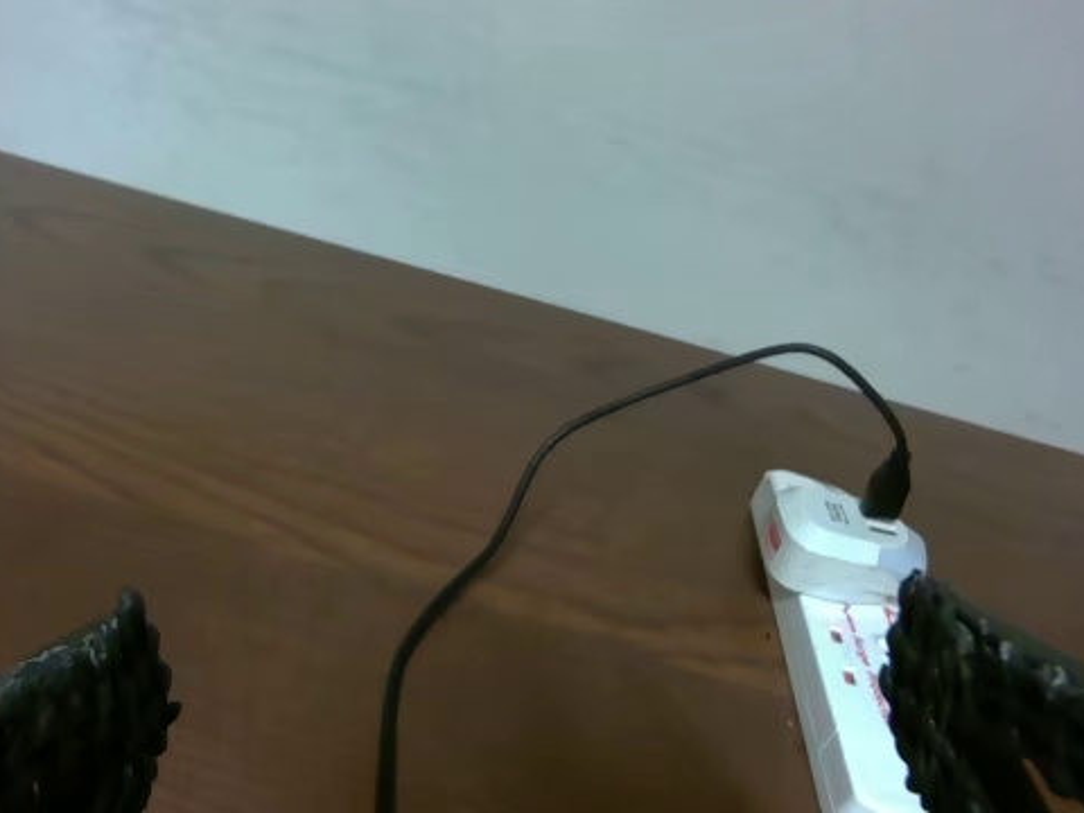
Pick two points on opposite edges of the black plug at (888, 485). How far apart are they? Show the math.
Actual size ≈ 3.4 cm
Endpoints: (876, 518), (902, 450)
Apparent size = sqrt((902 - 876)^2 + (518 - 450)^2) = 73 px
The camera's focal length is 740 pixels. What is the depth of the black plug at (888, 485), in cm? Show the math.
Distance = focal length * actual size / apparent size = 740 * 3.4 / 73 = 34.5 cm
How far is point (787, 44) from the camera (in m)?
0.502
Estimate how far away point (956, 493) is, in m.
0.495
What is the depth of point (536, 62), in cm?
53.0
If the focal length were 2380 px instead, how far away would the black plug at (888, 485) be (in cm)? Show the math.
Distance = focal length * actual size / apparent size = 2380 * 3.4 / 73 = 110.8 cm
